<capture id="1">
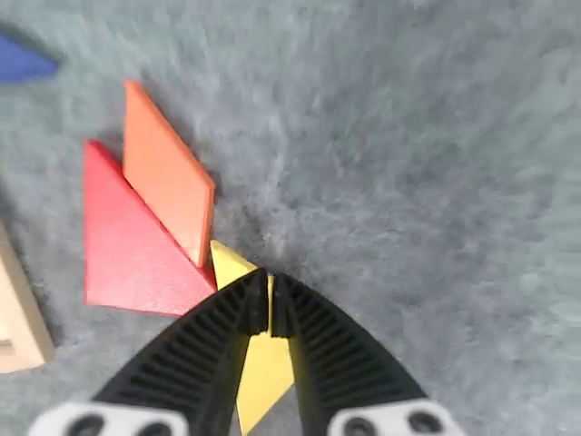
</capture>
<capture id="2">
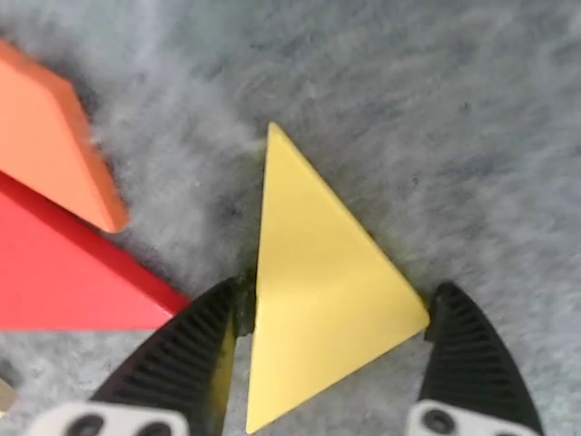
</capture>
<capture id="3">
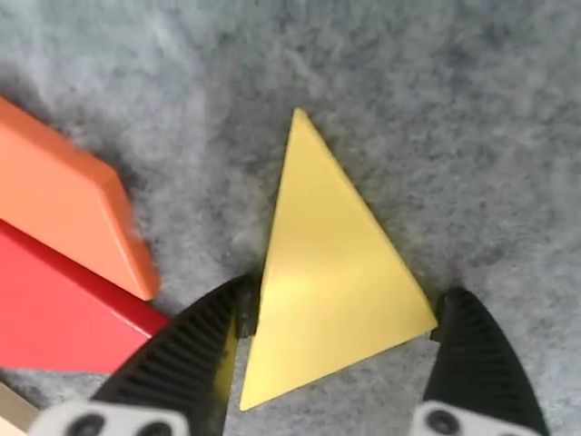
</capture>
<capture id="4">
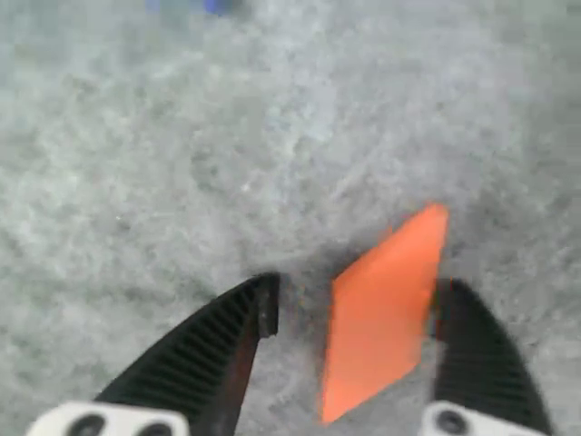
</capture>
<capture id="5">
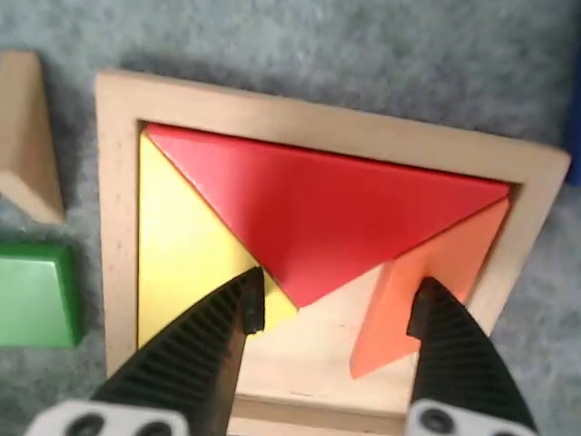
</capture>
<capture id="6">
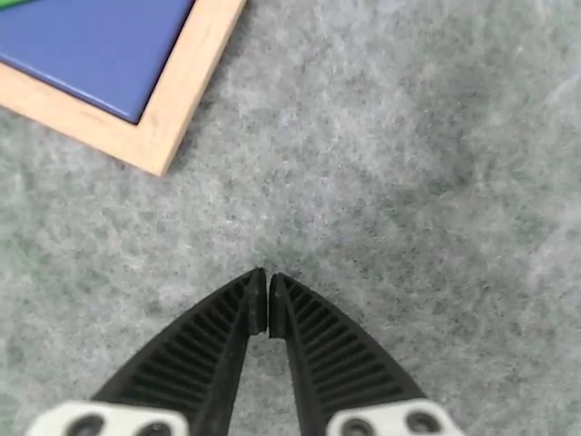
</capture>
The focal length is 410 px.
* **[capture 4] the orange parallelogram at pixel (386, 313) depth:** 4.6in
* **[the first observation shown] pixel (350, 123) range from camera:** 6.3in
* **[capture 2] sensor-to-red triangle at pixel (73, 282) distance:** 4.3in
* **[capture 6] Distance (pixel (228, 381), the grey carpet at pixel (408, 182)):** 3.2in
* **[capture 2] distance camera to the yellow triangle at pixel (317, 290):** 4.3in
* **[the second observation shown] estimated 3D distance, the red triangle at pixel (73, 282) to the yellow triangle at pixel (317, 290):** 2.6in
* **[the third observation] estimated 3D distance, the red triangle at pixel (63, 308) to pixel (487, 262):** 4.5in
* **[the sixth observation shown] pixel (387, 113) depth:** 5.1in
